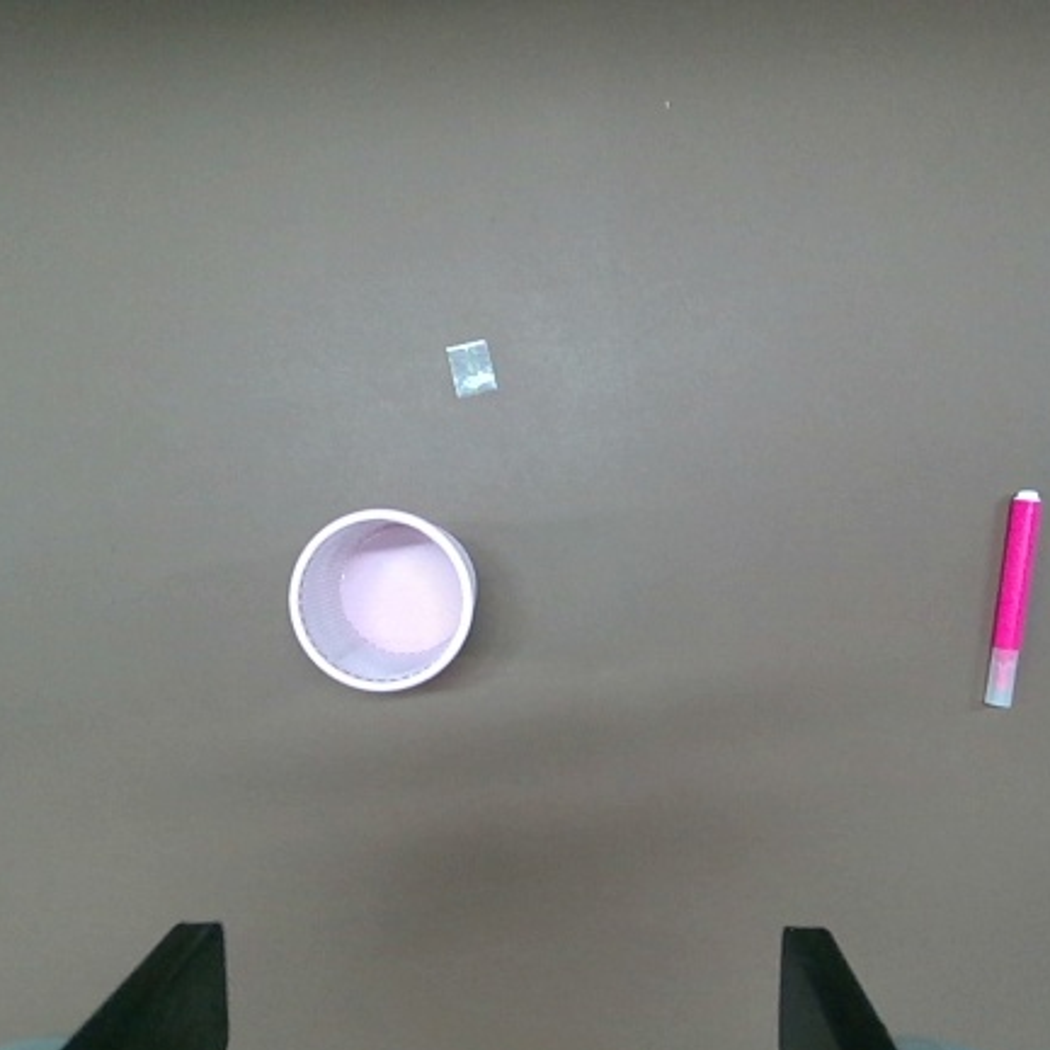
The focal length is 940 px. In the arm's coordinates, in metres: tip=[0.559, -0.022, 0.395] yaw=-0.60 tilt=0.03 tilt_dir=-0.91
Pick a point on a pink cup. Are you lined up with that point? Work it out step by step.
Pink cup: pixel (381, 592)
Where the gripper would land: (528, 631)
Offset right in the image ≈ -0.084 m
Offset up in the image ≈ 0.026 m
Image right, in the arm's axes = (cos(yaw), sin(yaw)) = (cos(-0.60), sin(-0.60)) = (0.825, -0.565)
Image up, in the arm's axes = (-sin(yaw), cos(yaw)) = (0.565, 0.825)
Move = offset right × image right + offset up × image up = -0.084 × (0.825, -0.565) + 0.026 × (0.565, 0.825) = (-0.055, 0.069) m
Target = tip + move = (0.559, -0.022) + (-0.055, 0.069) = (0.504, 0.047) m
Distance to move = √((-0.055)² + 0.069²) = 0.088 m
Lined up (within 0.02 m)? 0.088 ≥ 0.02, so no
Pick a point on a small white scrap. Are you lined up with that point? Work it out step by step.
Small white scrap: pixel (469, 357)
Where the gripper would land: (528, 631)
Offset right in the image ≈ -0.031 m
Offset up in the image ≈ 0.162 m
Image right, in the arm's axes = (cos(yaw), sin(yaw)) = (cos(-0.60), sin(-0.60)) = (0.825, -0.565)
Image up, in the arm's axes = (-sin(yaw), cos(yaw)) = (0.565, 0.825)
Move = offset right × image right + offset up × image up = -0.031 × (0.825, -0.565) + 0.162 × (0.565, 0.825) = (0.066, 0.151) m
Target = tip + move = (0.559, -0.022) + (0.066, 0.151) = (0.625, 0.129) m
Distance to move = √(0.066² + 0.151²) = 0.165 m
Lined up (within 0.02 m)? 0.165 ≥ 0.02, so no
